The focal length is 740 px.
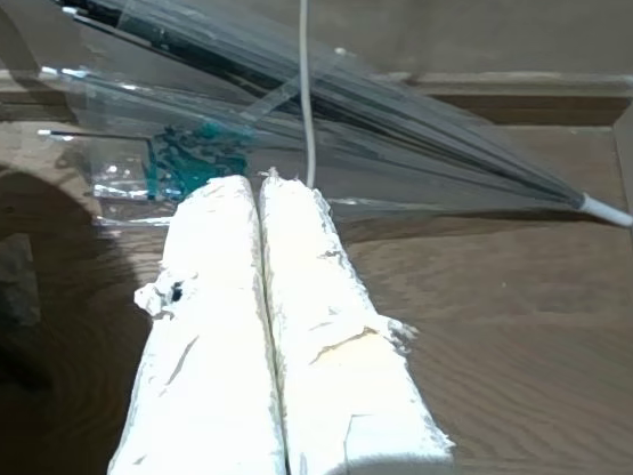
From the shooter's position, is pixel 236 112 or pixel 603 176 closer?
pixel 236 112

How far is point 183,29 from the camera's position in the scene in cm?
64.2

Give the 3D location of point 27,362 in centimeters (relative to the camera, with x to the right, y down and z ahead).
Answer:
(-25.6, 11.1, 61.9)

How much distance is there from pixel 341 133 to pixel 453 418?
0.296 meters

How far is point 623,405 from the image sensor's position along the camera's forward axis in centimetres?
76.1

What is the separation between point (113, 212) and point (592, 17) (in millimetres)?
510

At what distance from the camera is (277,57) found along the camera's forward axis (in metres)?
0.667

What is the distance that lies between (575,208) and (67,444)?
0.571 metres

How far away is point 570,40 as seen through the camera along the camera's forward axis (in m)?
0.765

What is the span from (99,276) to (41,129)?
0.201 meters

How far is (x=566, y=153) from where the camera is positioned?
86.9 centimetres

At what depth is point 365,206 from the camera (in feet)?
2.548

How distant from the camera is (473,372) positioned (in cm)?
76.0

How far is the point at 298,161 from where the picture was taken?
0.741 metres

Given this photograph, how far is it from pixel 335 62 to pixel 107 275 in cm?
31.9

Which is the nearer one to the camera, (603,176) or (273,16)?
(273,16)

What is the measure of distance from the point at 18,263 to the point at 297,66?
0.360 m

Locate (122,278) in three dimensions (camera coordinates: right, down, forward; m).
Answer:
(-0.208, 0.044, 0.760)

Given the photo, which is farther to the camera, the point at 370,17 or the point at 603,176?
the point at 603,176

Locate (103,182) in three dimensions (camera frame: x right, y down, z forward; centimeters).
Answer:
(-23.7, -6.1, 78.8)

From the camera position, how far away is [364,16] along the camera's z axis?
719 mm
